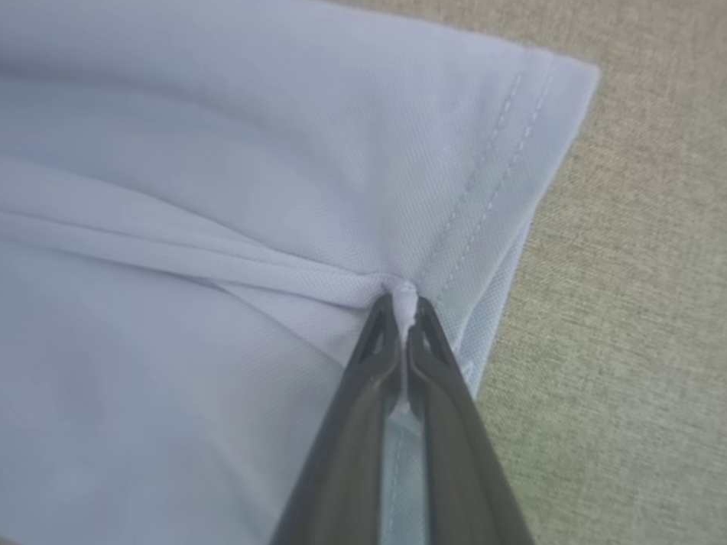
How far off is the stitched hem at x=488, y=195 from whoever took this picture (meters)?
0.101 m
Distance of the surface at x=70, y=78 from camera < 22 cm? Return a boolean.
True
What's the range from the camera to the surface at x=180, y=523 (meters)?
0.105 m
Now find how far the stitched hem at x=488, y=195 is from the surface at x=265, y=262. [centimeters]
6.4 cm
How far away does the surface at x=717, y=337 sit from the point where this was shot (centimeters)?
9.9 cm
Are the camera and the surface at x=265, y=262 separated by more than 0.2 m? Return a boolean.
False
